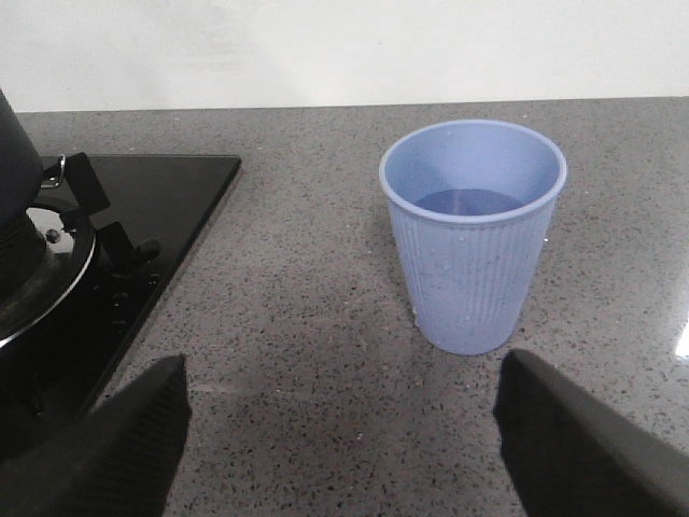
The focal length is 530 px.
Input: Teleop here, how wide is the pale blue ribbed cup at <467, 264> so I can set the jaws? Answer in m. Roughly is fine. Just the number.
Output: 0.07
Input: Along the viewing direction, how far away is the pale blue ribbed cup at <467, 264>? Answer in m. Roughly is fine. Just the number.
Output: 0.23
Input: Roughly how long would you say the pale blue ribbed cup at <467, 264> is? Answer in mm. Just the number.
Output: 115
